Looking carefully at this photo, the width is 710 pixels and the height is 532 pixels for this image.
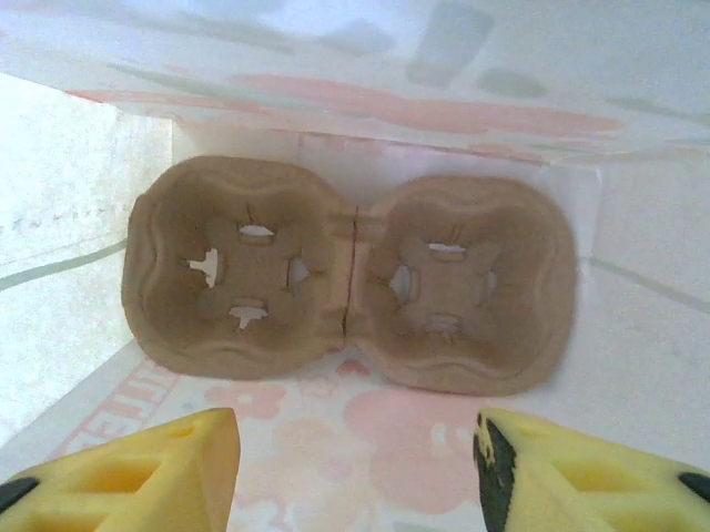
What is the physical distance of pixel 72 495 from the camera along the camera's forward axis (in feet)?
0.196

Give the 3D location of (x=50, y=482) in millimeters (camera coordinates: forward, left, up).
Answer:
(63, 43, -31)

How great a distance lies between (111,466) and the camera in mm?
70

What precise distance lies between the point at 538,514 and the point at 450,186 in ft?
0.542

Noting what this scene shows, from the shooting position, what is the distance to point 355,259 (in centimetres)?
21.9

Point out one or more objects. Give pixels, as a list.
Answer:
- carrier (350, 277)

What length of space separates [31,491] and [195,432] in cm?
2.4

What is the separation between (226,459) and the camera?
0.281 ft

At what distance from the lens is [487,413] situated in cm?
8.7

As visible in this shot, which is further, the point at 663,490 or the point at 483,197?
the point at 483,197

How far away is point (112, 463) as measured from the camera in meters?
0.070

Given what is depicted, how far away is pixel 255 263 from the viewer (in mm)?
248

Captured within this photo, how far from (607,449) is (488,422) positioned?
0.068 feet

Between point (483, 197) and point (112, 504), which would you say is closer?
point (112, 504)

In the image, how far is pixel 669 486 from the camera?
0.197 feet

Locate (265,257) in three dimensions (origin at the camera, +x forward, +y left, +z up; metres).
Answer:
(0.247, 0.048, 0.006)
